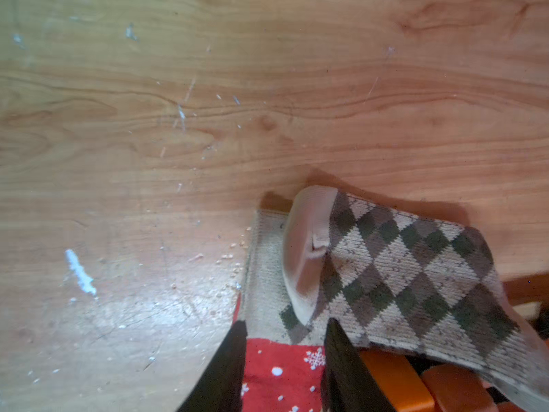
- sideways move to the argyle sock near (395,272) (cm; use signs: + is right): +6.5
- fingertip approach offset of the argyle sock (cm): 4.6
